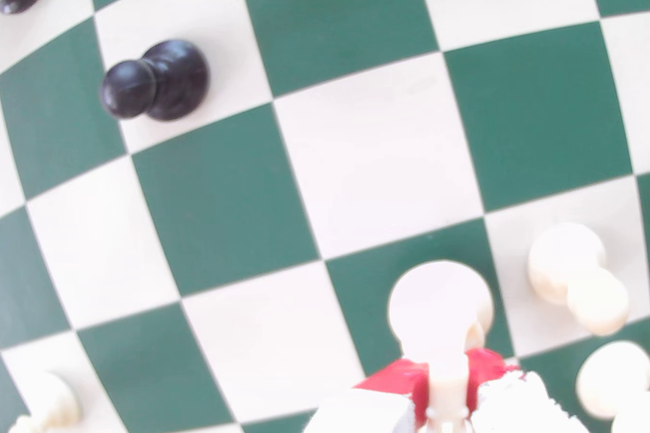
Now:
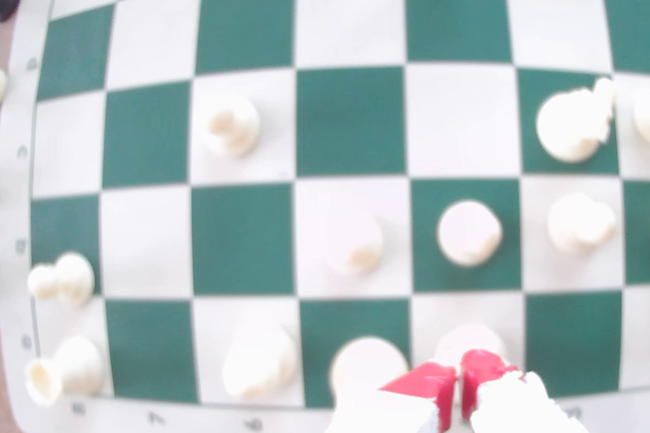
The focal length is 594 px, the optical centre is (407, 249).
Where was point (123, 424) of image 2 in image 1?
out of view
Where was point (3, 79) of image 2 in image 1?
out of view
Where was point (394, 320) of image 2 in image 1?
out of view
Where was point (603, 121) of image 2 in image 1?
[462, 357]
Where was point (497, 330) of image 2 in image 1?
out of view
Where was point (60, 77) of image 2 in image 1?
out of view
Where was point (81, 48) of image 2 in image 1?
out of view
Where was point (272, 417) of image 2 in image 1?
out of view
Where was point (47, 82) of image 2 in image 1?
out of view
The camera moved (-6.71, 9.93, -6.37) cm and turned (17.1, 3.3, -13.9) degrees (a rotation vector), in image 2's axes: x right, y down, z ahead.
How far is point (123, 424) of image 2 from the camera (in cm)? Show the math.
Same point in image 1: out of view, so can't triangulate
Depth ≈ 18.9 cm
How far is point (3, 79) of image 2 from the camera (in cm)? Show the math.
Same point in image 1: out of view, so can't triangulate
Depth ≈ 18.0 cm
